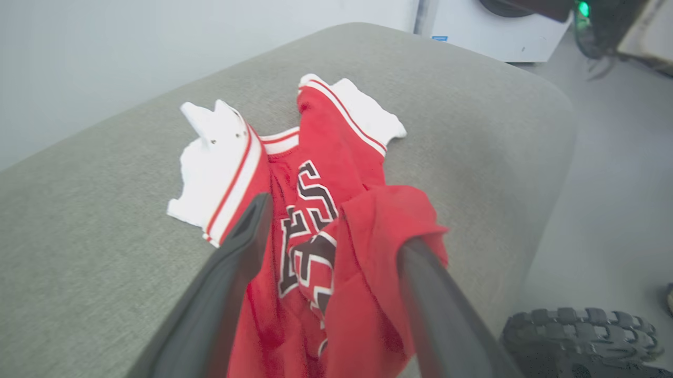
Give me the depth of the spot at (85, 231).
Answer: The spot at (85, 231) sits about 21.6 centimeters away.
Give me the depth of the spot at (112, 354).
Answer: The spot at (112, 354) sits about 15.9 centimeters away.
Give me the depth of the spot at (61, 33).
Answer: The spot at (61, 33) sits about 37.7 centimeters away.
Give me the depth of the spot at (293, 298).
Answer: The spot at (293, 298) sits about 16.9 centimeters away.
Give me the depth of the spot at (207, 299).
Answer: The spot at (207, 299) sits about 6.1 centimeters away.
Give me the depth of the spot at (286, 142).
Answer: The spot at (286, 142) sits about 24.7 centimeters away.
